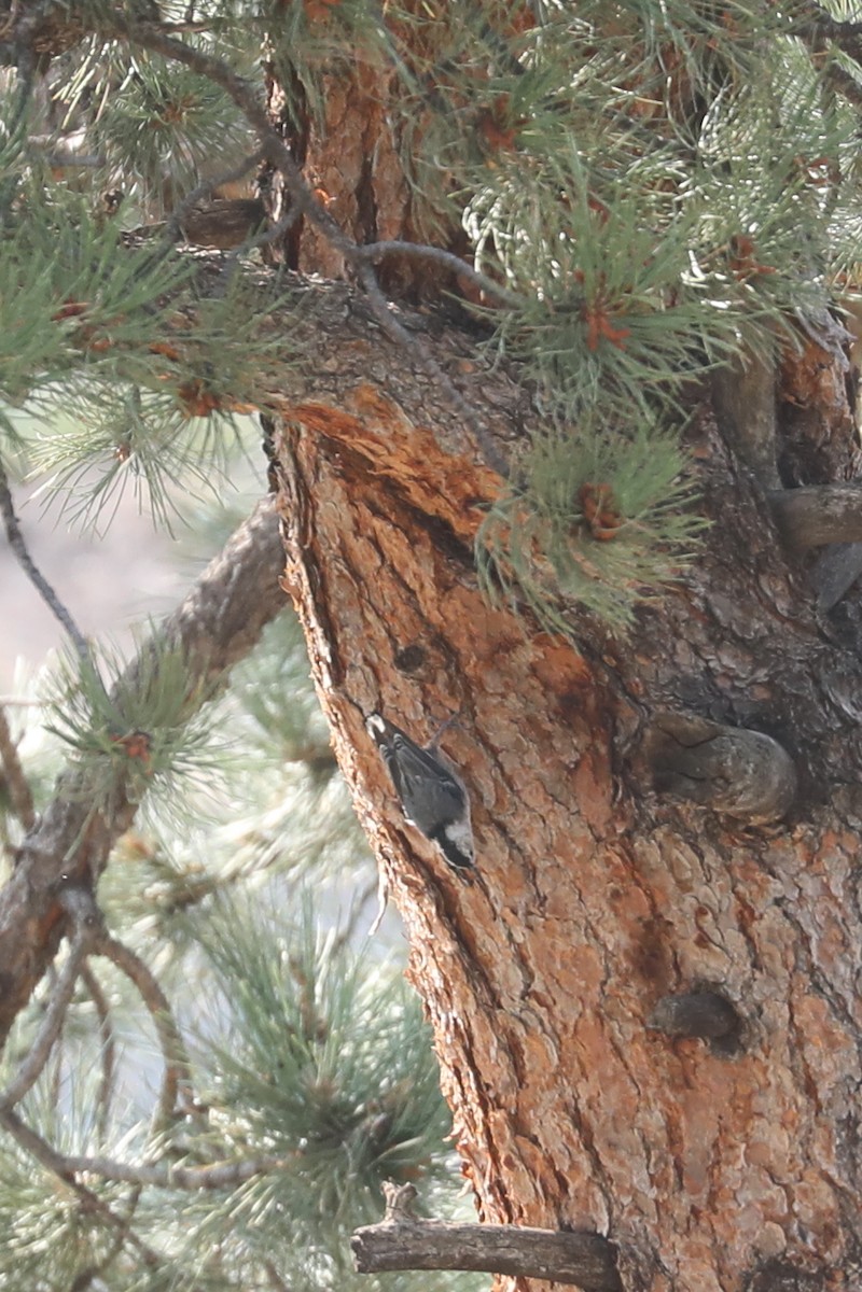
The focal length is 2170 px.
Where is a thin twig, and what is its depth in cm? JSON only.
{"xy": [309, 207], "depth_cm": 153.1}
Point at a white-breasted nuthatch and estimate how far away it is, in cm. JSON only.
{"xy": [427, 790], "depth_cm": 167.2}
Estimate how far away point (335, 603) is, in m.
1.754
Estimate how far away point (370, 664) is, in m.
1.744
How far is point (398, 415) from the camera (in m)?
1.581
